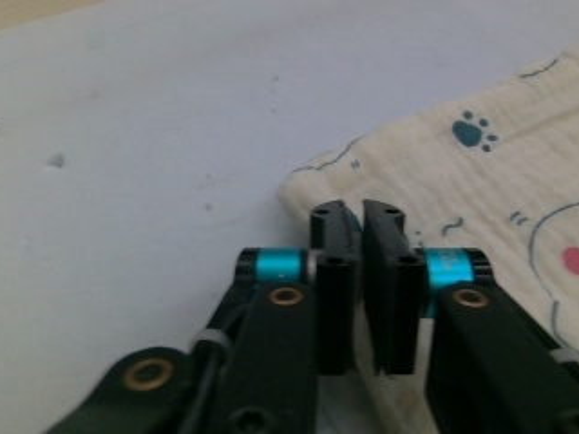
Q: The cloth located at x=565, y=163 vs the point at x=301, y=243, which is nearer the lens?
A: the point at x=301, y=243
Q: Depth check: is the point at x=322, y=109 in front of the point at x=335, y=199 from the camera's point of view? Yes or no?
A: no
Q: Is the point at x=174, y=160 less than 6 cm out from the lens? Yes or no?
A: no
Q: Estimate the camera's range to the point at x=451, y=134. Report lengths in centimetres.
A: ~13.6 cm
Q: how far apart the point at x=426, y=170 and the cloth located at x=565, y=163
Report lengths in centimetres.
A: ~4.8 cm
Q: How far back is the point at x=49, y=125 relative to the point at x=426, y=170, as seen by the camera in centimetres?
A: ~2.3 cm
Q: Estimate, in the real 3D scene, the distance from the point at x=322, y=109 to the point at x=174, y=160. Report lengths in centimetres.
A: ~5.7 cm
